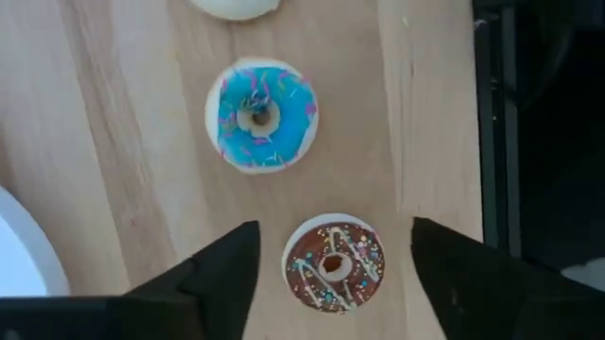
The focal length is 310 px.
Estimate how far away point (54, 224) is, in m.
0.148
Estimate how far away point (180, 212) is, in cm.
15.0
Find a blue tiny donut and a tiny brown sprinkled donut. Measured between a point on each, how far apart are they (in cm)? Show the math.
Blue tiny donut: pixel (261, 102), depth ≈ 13.0 cm
Tiny brown sprinkled donut: pixel (333, 259), depth ≈ 14.6 cm
Gap across the image ≈ 7.8 cm
Depth gap = 14.6 − 13.0 = 1.6 cm
Total distance = √(gap across the image² + depth gap²) = √(7.8² + 1.6²) = 8.0 cm
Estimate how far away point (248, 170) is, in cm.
13.6
